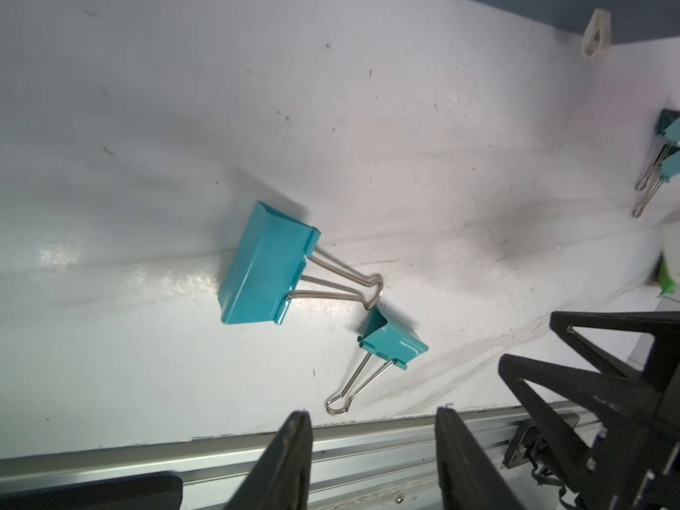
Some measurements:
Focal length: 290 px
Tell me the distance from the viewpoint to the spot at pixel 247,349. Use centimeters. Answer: 17.3 cm
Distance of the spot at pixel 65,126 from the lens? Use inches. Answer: 4.4 in
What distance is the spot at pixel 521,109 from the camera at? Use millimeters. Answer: 198 mm
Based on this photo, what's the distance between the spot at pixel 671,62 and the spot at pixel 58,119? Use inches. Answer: 19.0 in
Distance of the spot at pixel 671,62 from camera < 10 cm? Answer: No
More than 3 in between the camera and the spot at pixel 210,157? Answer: Yes
